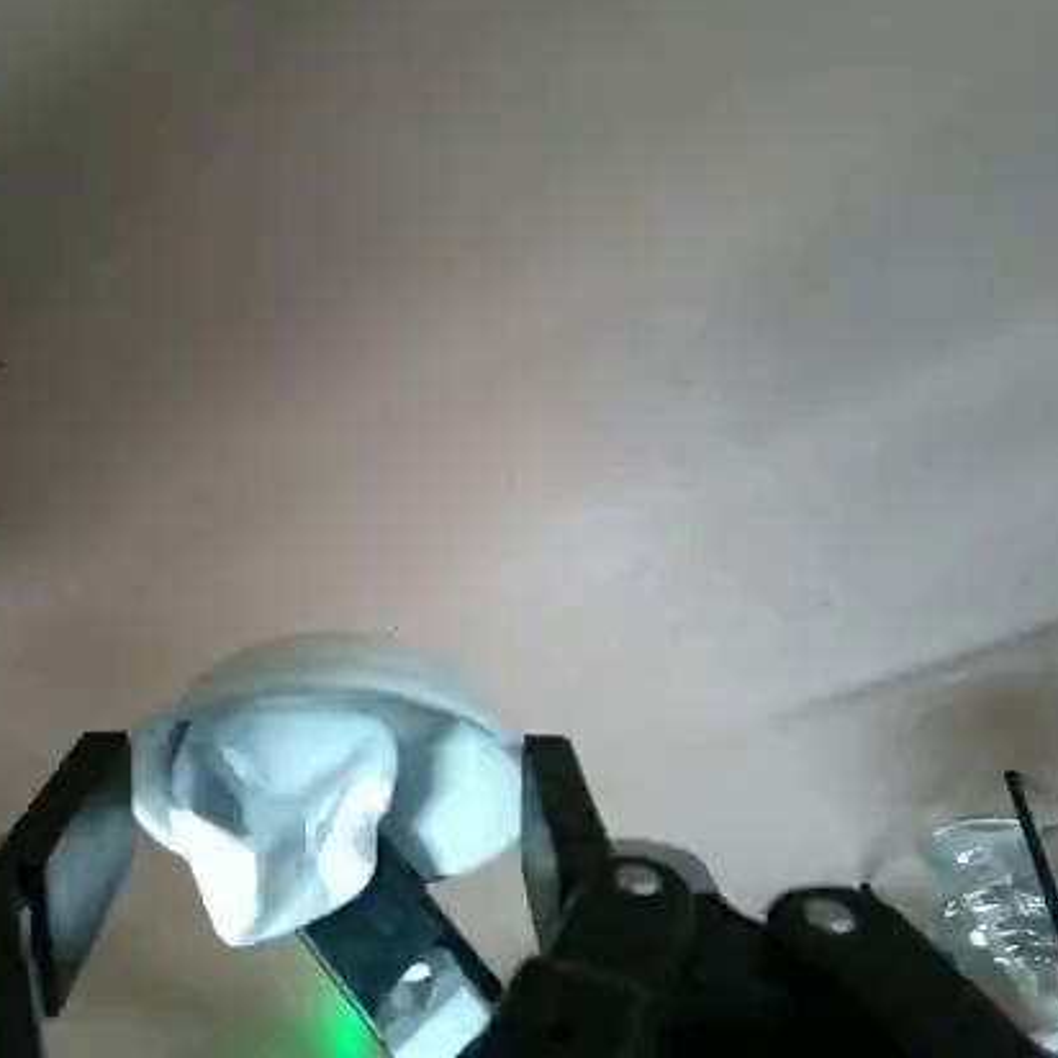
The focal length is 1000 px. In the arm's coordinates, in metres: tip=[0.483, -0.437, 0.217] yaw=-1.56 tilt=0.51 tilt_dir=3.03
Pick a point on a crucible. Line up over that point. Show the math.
Crucible: at (340, 663)
Spot straight below the gripper: (329, 778)
Error right in the picture: about 0.001 m
Error up in the picture: about 0.013 m
Picture right, in the arm's axes = (cos(yaw), sin(yaw)) = (cos(-1.56), sin(-1.56)) = (0.011, -1.000)
Picture up, in the arm's axes = (-sin(yaw), cos(yaw)) = (1.000, 0.011)
Move = error right * picture right + error up * picture up = 0.001 * (0.011, -1.000) + 0.013 * (1.000, 0.011) = (0.013, -0.001) m
New position = tip + move = (0.483, -0.437) + (0.013, -0.001) = (0.496, -0.438) m
Length of the move = sqrt(0.013^2 + (-0.001)^2) = 0.013 m
Already lined up (within 0.02 m)? 0.013 < 0.02, so yes
